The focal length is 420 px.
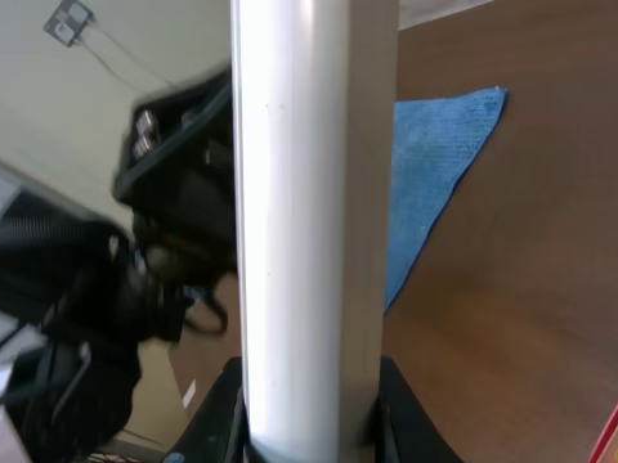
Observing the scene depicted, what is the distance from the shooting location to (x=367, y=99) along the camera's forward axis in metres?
0.067

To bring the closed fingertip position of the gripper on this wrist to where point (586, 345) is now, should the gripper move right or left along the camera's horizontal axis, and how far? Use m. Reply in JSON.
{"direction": "right", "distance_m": 0.201}

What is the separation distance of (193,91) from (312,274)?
16.9cm

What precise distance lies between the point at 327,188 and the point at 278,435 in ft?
0.140

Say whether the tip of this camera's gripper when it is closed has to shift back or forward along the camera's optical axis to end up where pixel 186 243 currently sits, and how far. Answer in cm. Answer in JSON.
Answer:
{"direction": "forward", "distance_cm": 11.7}

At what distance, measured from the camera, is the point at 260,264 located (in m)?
0.068

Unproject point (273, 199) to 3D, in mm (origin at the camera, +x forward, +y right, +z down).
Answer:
(65, -5, -5)

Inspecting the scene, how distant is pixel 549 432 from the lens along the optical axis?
294 mm

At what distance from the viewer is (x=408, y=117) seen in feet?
2.060

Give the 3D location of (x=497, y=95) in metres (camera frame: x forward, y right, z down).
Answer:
(0.492, 0.221, -0.159)

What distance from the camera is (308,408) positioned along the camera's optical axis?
0.229ft

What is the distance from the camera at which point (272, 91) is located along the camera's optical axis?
0.062m

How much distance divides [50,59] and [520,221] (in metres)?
1.516

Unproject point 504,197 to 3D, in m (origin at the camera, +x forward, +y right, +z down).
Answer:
(0.426, 0.197, -0.035)

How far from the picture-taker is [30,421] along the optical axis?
241mm

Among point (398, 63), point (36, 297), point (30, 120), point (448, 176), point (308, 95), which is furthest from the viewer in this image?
point (30, 120)

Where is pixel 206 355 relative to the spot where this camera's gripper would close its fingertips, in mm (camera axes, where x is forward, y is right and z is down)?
(650, -182, 191)

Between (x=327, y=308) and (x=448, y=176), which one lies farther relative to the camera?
(x=448, y=176)

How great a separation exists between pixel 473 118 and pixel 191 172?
419 mm

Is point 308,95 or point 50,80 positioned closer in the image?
point 308,95

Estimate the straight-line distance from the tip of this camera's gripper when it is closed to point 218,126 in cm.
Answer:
12.7

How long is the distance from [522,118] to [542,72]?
2.50 inches

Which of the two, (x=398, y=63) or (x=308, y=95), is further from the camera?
(x=398, y=63)

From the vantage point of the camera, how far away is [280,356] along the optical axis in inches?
2.72

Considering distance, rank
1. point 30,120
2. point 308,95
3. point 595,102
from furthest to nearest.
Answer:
point 30,120 > point 595,102 > point 308,95

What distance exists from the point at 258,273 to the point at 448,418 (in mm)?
346

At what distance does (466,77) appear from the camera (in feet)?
1.871
